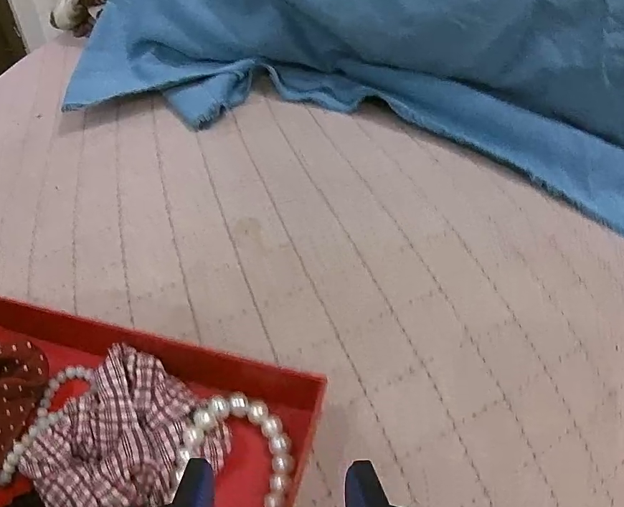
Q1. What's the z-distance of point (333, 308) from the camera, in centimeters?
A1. 23.2 centimeters

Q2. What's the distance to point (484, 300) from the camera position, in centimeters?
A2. 24.0 centimeters

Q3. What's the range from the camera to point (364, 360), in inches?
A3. 8.3 inches

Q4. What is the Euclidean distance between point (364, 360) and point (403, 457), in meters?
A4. 0.052 meters

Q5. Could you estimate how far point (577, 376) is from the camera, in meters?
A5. 0.207 meters

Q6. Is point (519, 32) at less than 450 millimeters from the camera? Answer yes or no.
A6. yes

